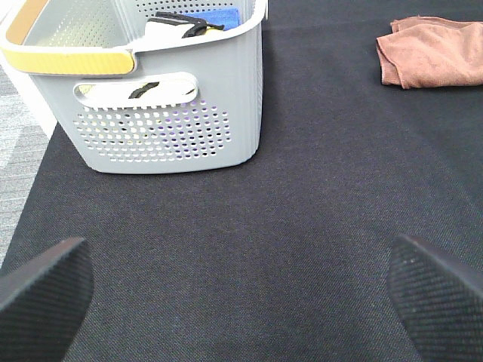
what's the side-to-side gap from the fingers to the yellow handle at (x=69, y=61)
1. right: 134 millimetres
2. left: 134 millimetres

2

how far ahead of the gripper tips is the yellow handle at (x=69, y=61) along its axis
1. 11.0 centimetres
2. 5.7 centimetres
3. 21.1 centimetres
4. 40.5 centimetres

3

